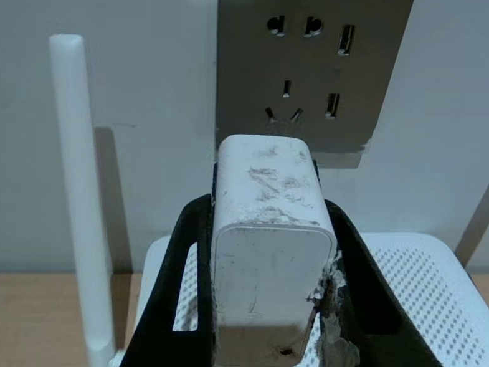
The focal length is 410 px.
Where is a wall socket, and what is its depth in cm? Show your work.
Location: (307, 50)
Endpoints: (216, 79), (388, 83)
Apparent span = √((388 − 216)² + (83 − 79)²) = 172 px
True span ≈ 8.7 cm
Depth = focal length × true span / apparent span = 410 × 8.7 / 172 = 20.7 cm
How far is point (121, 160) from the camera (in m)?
0.240
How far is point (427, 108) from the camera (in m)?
0.224
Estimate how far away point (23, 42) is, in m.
0.195
